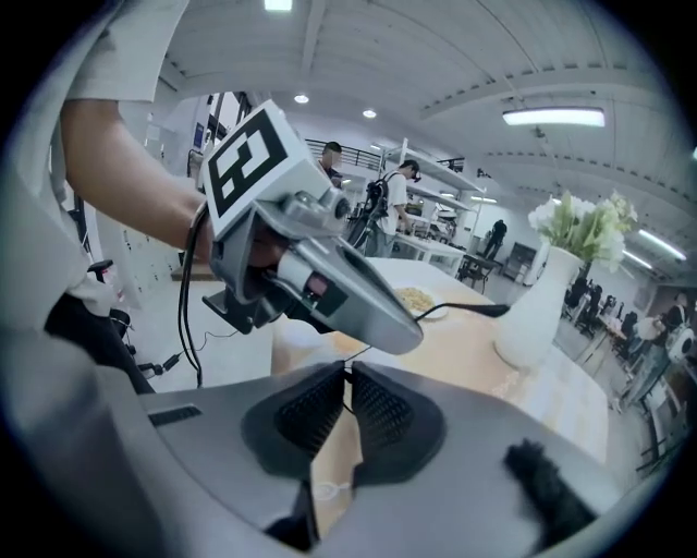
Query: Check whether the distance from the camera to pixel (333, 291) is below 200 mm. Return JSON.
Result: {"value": true}
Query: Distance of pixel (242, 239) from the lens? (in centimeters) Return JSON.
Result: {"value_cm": 8.8}
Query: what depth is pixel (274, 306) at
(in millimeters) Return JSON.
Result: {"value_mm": 128}
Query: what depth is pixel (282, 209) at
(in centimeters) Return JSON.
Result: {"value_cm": 10.1}
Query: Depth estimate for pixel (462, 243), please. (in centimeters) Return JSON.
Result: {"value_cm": 279.4}
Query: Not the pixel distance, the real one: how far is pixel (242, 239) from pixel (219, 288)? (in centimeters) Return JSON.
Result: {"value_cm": 194.2}
